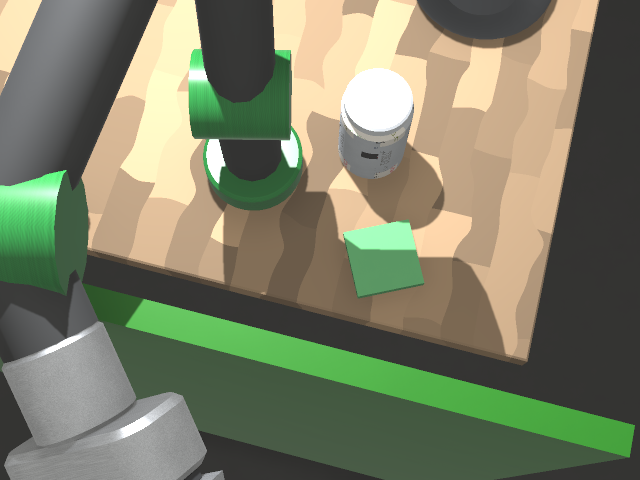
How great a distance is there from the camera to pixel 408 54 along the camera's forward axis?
3.362 ft

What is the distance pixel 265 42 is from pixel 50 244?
0.973 ft

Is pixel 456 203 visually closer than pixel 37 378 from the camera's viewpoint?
No

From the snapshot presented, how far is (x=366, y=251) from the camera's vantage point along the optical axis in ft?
3.131

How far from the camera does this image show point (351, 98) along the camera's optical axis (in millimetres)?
871

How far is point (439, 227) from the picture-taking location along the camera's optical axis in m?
0.972

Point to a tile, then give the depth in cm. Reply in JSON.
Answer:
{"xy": [383, 258], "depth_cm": 95.2}

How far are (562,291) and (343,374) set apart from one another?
3.970 ft

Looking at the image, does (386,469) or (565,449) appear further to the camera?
(386,469)

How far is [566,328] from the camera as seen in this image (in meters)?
1.706

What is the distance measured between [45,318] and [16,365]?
3.1 cm

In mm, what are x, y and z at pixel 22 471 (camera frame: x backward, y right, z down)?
(-556, -174, 135)

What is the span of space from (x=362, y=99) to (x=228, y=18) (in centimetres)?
20.2

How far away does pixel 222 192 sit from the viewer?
948 mm

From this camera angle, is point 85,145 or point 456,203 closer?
point 85,145

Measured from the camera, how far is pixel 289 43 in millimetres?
1028

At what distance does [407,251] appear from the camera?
3.131 ft

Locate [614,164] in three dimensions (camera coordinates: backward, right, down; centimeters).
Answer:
(-179.2, 55.5, -14.2)
